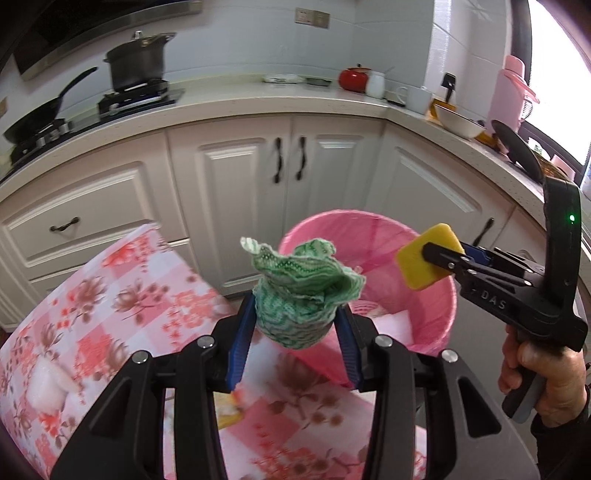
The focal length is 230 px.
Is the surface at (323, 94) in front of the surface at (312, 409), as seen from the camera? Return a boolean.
false

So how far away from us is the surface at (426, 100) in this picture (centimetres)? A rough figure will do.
54 centimetres

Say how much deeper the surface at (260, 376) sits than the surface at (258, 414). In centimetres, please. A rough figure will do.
3 centimetres

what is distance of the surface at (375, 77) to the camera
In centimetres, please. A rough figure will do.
64 centimetres

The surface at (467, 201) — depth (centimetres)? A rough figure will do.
41 centimetres

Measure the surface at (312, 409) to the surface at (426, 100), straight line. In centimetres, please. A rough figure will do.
84 centimetres

